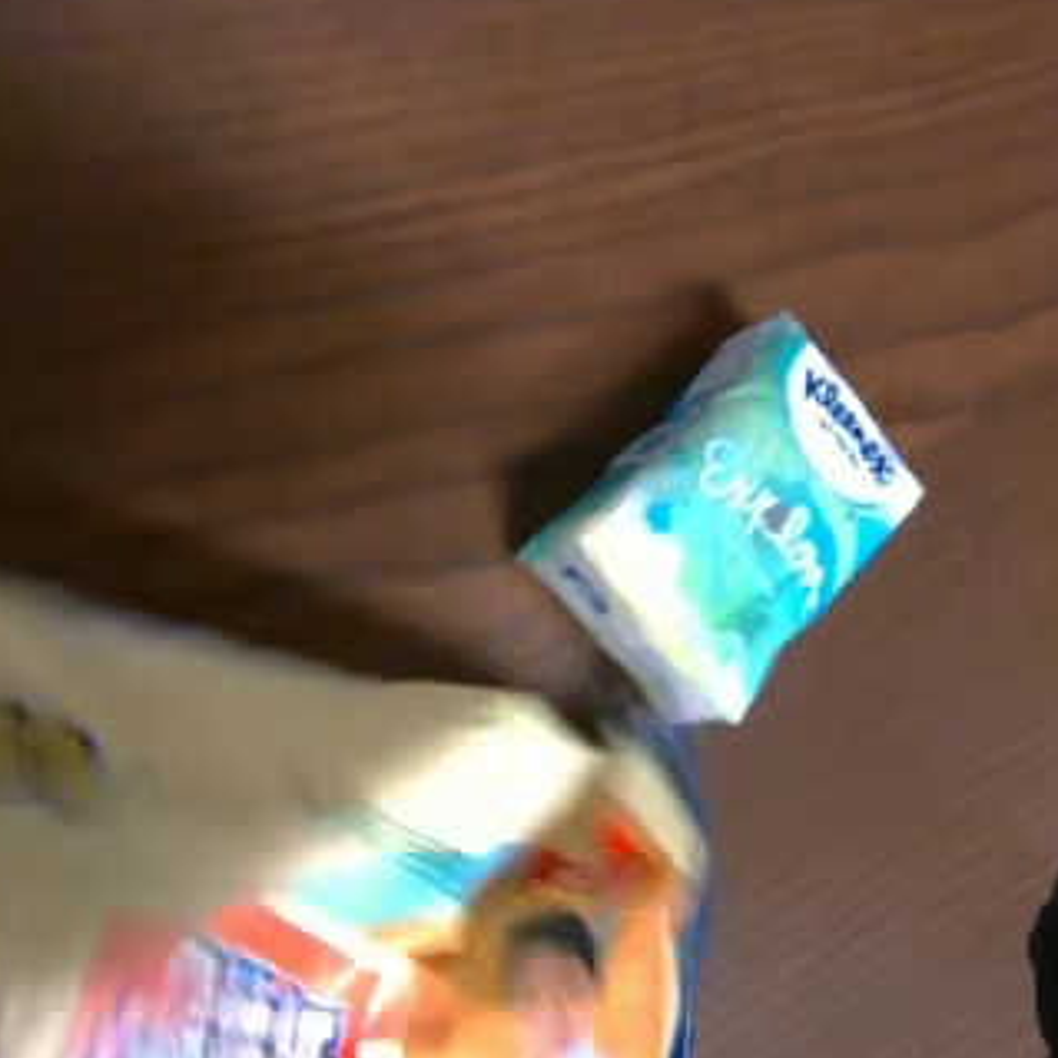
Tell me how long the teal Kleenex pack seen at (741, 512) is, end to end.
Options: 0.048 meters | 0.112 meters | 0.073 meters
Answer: 0.073 meters
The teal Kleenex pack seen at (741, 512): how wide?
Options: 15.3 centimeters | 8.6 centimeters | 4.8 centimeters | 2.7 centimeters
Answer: 4.8 centimeters
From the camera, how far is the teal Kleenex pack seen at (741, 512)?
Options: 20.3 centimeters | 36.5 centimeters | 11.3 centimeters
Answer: 20.3 centimeters
